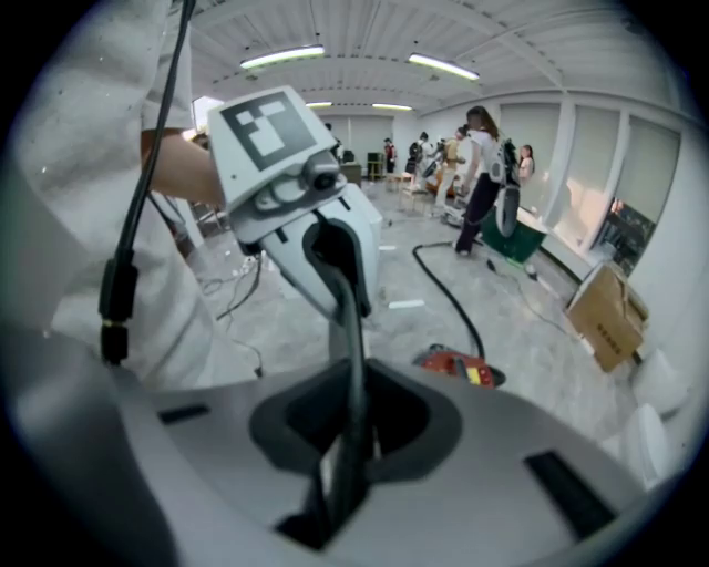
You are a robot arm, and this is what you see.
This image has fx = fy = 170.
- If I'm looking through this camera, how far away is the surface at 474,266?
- Approx. 158.8 centimeters.
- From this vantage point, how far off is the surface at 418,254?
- Approx. 174.7 centimeters.
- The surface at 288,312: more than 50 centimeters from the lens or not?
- Yes.
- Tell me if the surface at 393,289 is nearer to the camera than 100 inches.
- Yes.
